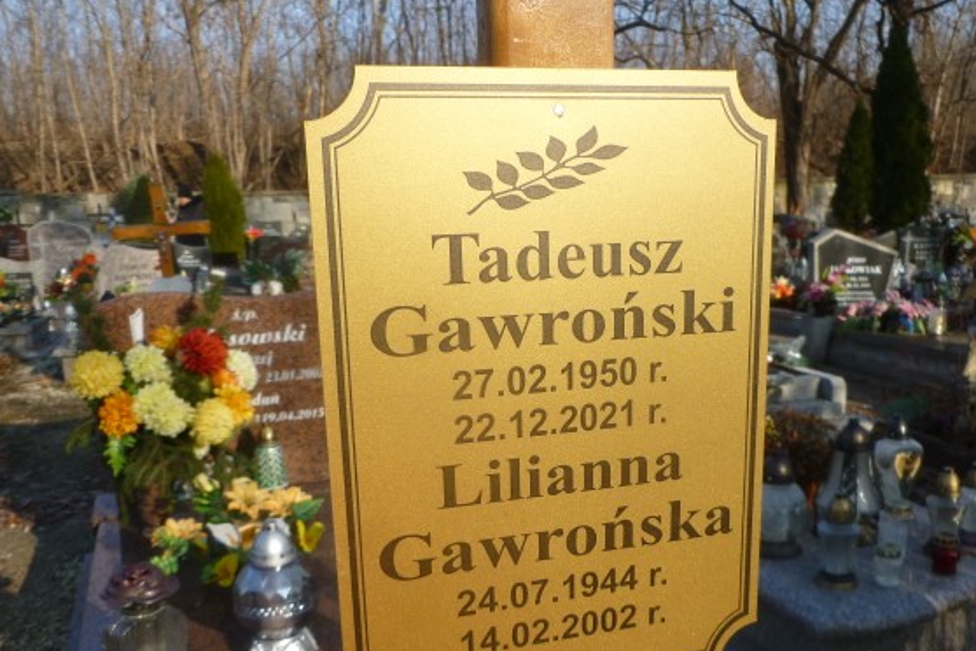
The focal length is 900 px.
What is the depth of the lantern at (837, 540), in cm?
229.4
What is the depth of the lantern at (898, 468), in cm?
281.7
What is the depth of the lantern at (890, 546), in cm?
227.0
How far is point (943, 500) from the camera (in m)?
2.446
